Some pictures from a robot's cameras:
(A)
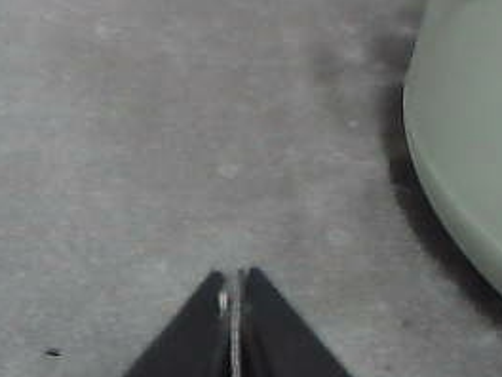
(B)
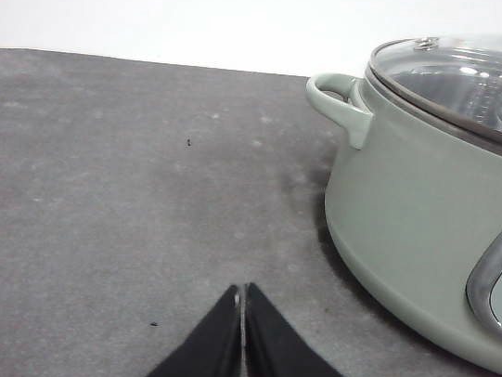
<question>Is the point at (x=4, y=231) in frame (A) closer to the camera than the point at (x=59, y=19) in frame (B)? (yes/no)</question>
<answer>yes</answer>
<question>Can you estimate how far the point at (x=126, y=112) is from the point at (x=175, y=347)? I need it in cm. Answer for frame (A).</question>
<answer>26.8 centimetres</answer>
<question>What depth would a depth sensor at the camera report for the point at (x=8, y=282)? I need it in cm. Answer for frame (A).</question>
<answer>28.5 centimetres</answer>
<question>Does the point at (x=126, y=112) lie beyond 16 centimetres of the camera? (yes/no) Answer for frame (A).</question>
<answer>yes</answer>
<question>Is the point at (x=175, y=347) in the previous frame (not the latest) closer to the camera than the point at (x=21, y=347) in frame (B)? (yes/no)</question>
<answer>yes</answer>
